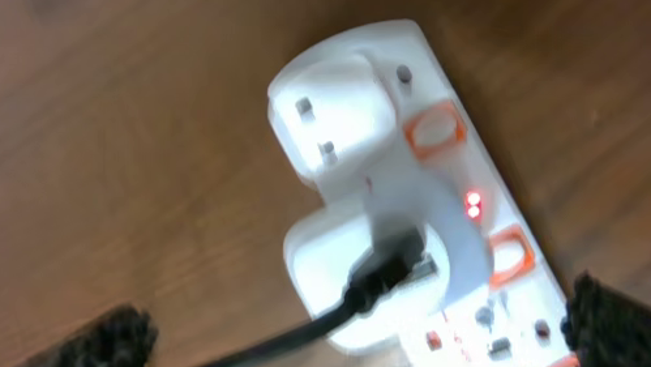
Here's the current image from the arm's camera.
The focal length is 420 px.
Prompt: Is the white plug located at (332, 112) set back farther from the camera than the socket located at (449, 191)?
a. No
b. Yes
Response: b.

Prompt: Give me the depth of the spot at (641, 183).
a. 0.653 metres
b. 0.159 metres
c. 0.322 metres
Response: b.

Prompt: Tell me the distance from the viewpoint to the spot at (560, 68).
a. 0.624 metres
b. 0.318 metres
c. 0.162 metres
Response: c.

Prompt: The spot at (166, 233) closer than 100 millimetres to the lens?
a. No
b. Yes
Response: a.

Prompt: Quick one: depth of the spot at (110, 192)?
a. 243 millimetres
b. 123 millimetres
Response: a.

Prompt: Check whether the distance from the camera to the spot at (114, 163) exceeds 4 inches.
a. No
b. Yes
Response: b.

